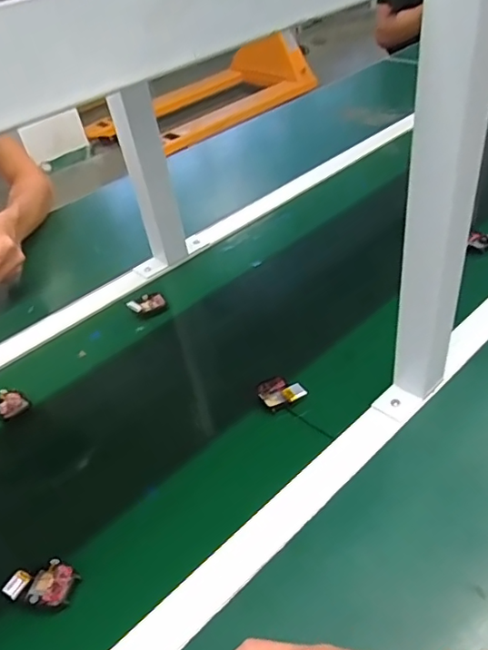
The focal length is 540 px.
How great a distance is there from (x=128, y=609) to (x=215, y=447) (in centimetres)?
17.4

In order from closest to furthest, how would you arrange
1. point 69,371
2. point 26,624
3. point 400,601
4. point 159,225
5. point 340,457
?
point 400,601, point 26,624, point 340,457, point 69,371, point 159,225

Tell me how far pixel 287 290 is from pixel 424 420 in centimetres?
26.6

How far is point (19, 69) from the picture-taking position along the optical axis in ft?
0.75

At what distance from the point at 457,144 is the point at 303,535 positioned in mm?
330

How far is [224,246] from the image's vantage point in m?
0.85

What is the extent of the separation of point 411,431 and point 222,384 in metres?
0.43

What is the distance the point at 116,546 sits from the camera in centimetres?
49.2

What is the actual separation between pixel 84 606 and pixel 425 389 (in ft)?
1.26

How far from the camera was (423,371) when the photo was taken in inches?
21.06

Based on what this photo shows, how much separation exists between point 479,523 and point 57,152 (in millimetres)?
2540

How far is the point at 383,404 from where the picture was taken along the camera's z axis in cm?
55.7

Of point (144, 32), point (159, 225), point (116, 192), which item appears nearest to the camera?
point (144, 32)

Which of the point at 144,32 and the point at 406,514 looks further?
the point at 406,514

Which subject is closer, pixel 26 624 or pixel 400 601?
pixel 400 601

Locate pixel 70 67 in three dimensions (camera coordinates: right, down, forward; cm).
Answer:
(-6.9, -10.2, 23.9)

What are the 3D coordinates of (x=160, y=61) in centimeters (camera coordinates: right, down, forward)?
(-3.6, -11.5, 26.1)

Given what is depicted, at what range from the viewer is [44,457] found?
3.188 ft

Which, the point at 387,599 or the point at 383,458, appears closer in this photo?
the point at 387,599

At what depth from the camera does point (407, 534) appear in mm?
442

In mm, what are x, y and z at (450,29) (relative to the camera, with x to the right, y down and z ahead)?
(131, -184, 359)

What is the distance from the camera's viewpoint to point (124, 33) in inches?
9.63

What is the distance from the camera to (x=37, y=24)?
0.740 feet
